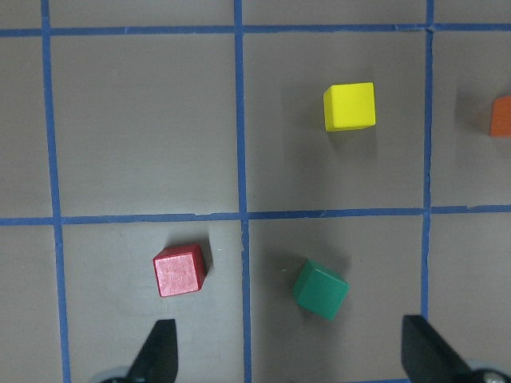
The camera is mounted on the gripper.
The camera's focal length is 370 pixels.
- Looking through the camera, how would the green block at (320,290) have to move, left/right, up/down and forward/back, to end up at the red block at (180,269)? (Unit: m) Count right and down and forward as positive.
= -0.167, -0.027, -0.004
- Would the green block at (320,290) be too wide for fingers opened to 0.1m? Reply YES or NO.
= NO.
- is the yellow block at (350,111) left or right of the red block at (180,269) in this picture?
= right
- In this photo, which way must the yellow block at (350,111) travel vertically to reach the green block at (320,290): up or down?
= down
